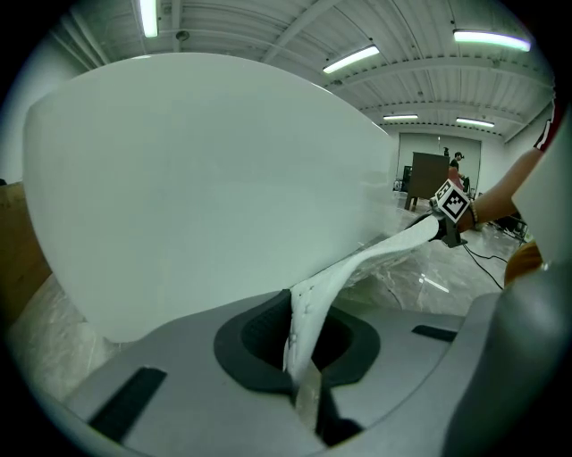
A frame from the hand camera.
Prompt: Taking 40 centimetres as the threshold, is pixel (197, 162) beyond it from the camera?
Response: No

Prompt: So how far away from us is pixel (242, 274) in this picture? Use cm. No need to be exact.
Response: 29 centimetres

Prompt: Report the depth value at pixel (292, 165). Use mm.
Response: 271 millimetres

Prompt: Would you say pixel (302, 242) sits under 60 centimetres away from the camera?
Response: Yes

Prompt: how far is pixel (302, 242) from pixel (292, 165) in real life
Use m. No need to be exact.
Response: 0.20 metres

